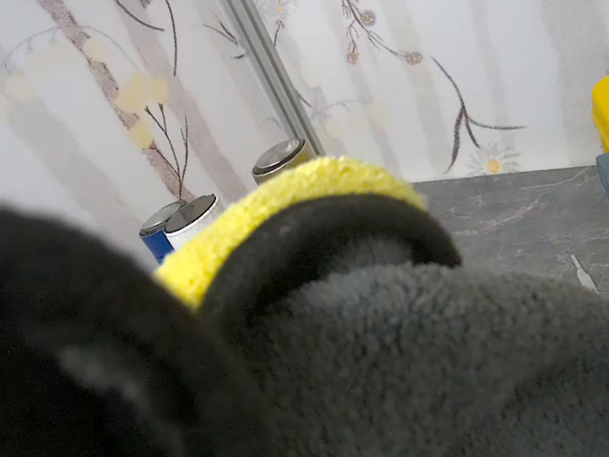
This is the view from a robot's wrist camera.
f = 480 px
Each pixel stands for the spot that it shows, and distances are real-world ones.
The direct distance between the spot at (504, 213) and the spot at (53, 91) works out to 0.591 m.
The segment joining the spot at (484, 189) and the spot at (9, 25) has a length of 0.638 m.
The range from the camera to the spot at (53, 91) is 0.626 m.
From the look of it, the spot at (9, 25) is 0.592 m from the camera.
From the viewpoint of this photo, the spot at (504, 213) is 0.613 m away.
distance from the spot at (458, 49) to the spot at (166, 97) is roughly 0.411 m
